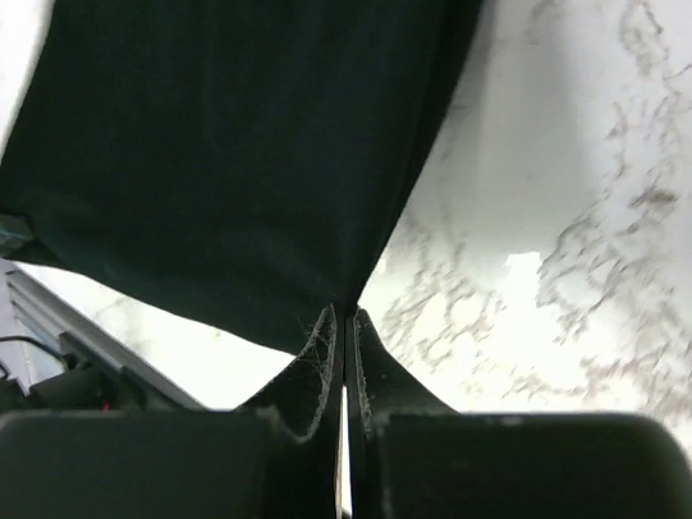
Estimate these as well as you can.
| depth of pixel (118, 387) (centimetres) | 52 |
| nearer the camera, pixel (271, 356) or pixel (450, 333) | pixel (450, 333) |
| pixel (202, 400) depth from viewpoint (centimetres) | 42 |
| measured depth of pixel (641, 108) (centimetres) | 16 |
